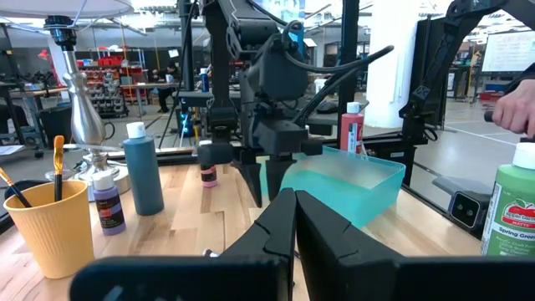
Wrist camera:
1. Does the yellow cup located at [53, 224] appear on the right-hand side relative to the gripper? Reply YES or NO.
NO
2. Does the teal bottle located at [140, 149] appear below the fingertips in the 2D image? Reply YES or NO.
NO
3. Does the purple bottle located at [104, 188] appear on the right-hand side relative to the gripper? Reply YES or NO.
NO
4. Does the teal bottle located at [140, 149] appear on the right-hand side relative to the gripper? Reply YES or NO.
NO
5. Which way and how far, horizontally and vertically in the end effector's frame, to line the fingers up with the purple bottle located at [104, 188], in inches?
left: 10.6 in and down: 5.5 in
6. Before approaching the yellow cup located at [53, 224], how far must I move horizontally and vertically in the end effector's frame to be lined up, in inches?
left: 10.7 in and down: 5.3 in
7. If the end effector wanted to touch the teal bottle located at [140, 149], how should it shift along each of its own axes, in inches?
left: 9.1 in, down: 3.7 in and forward: 13.2 in
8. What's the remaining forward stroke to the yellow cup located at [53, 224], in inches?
6.9 in
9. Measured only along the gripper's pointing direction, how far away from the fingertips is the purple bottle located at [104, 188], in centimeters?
27.9 cm
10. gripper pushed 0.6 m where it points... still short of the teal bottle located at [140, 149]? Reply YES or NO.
NO
